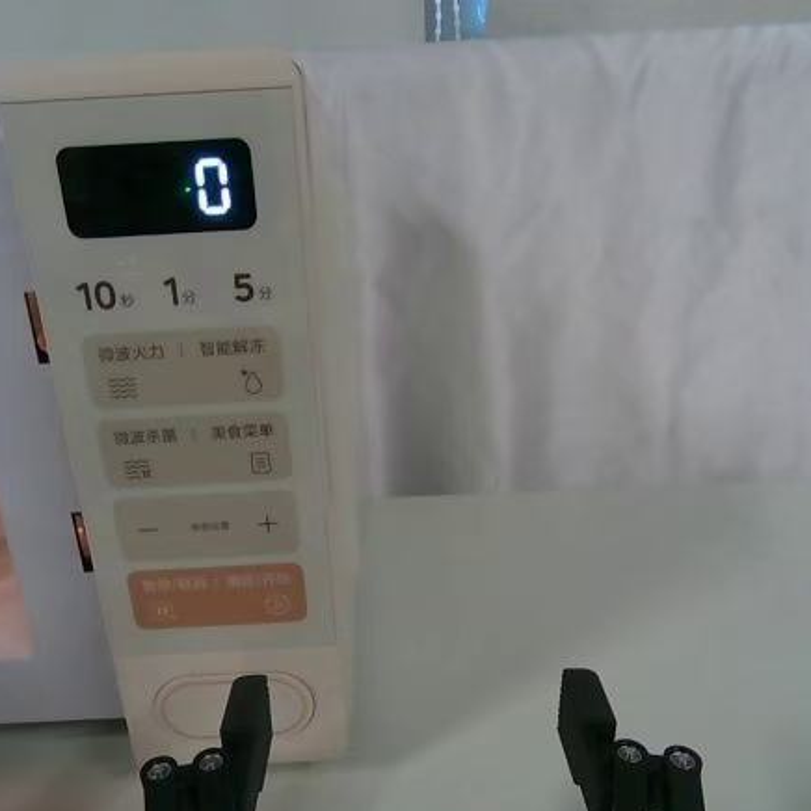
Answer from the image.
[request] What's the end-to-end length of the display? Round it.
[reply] 5 centimeters
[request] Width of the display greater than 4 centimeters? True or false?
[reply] false
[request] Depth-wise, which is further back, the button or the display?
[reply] the button
